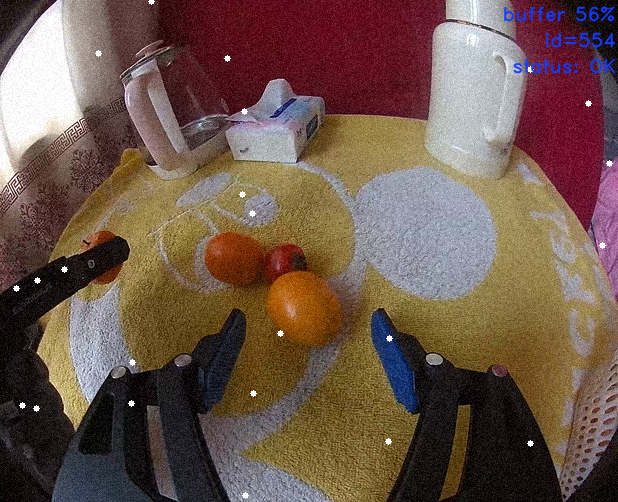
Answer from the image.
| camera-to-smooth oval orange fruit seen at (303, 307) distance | 11.6 centimetres |
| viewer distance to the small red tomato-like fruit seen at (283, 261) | 14.5 centimetres |
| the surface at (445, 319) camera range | 12.7 centimetres |
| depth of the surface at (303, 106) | 26.6 centimetres |
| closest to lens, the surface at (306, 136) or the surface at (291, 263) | the surface at (291, 263) |
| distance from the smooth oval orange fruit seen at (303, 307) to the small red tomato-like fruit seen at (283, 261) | 3.8 centimetres |
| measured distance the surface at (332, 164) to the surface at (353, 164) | 2.3 centimetres |
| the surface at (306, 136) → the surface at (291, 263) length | 19.6 centimetres |
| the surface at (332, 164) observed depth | 24.9 centimetres |
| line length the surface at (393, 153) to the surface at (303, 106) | 12.9 centimetres |
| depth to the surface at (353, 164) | 24.5 centimetres |
